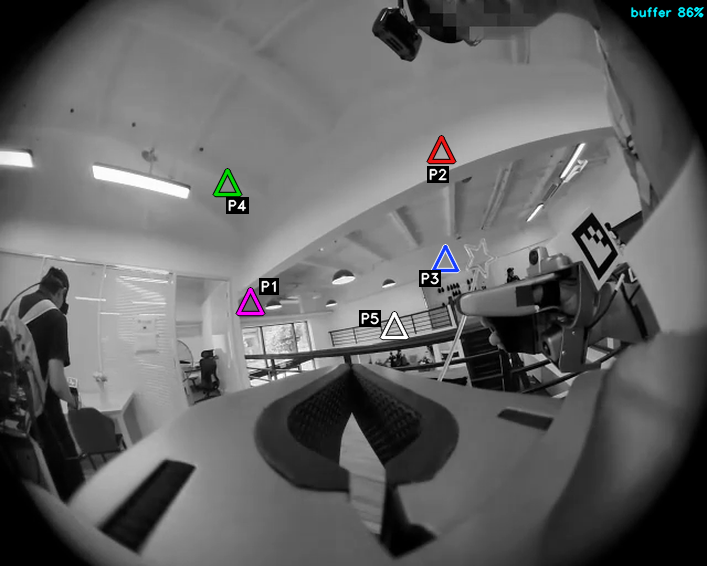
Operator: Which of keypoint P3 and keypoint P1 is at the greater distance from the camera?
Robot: Keypoint P3 lies farther out.
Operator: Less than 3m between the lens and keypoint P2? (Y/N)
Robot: Y
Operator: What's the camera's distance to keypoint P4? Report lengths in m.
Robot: The camera is 2.03m from keypoint P4.
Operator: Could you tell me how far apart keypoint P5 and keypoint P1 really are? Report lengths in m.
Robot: About 6.15m.
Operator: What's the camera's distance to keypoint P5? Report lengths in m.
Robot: Keypoint P5 sits about 7.54m away.
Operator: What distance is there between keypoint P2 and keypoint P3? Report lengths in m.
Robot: Best guess: 6.11m.
